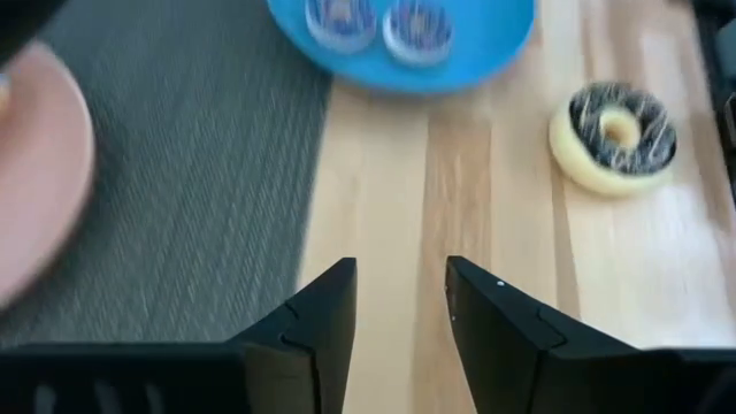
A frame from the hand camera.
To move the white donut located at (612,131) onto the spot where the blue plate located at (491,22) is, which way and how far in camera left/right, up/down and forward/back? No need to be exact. left: 0.07 meters, then up: 0.09 meters, then forward: 0.03 meters
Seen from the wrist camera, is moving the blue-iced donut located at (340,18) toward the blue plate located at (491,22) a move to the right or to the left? right
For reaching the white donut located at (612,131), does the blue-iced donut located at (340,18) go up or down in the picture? down
